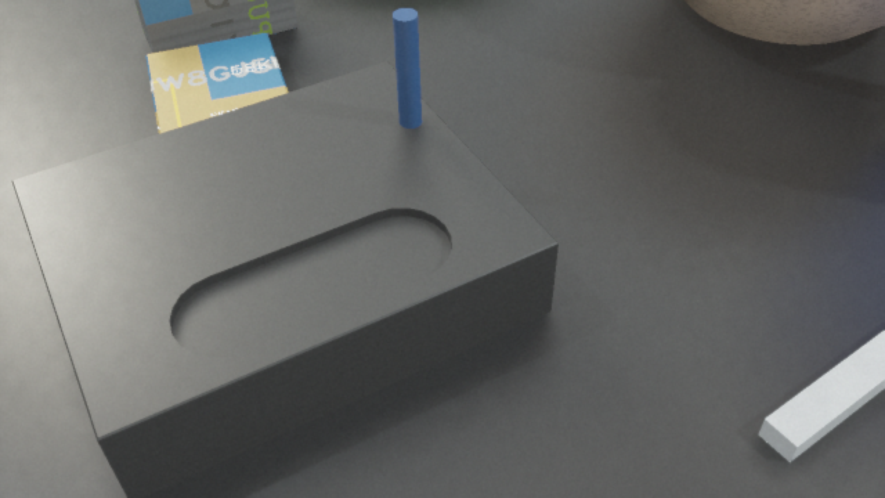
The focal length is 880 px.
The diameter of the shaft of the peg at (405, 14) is 8 millimeters.
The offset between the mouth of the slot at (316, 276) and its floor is 3 millimeters.
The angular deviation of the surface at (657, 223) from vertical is 90 deg.
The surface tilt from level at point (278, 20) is 90 deg.
